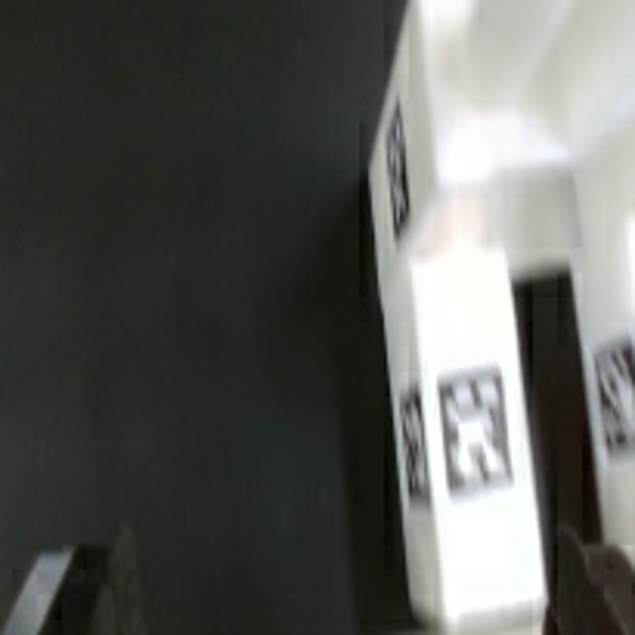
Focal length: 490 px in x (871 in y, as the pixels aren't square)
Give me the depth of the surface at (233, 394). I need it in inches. 6.7 inches
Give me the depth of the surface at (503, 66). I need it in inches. 4.2 inches
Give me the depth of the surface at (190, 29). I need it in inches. 7.3 inches
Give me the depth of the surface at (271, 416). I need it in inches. 6.7 inches
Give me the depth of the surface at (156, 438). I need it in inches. 6.6 inches
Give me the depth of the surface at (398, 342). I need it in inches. 6.4 inches
